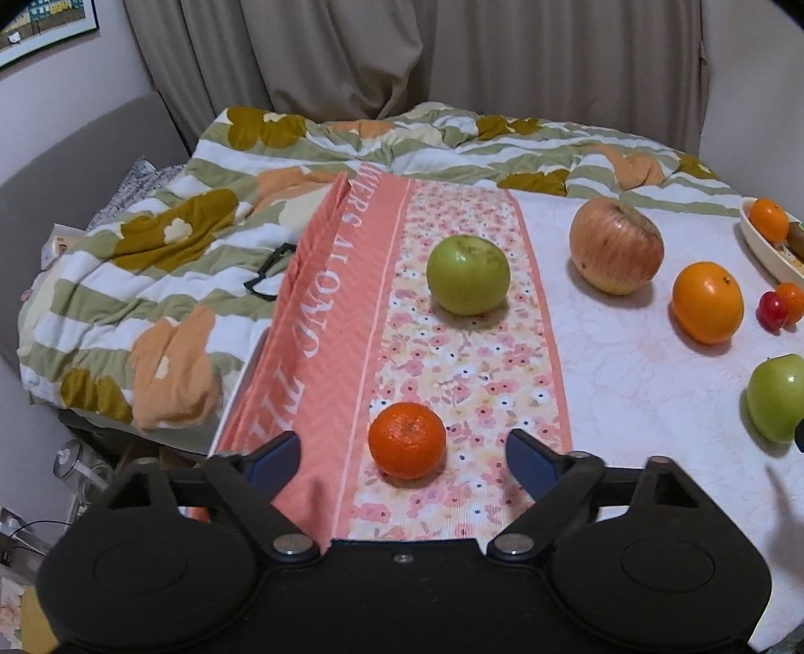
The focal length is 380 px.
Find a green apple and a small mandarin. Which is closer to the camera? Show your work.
Green apple: pixel (468, 275), depth ≈ 21.4 cm
Small mandarin: pixel (407, 439), depth ≈ 16.1 cm
Compare the depths: 16.1 < 21.4
Answer: small mandarin
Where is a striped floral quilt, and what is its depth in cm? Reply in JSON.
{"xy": [166, 262], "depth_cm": 68.5}
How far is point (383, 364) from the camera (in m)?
0.224
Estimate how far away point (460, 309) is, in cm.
22.7
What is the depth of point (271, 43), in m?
0.915
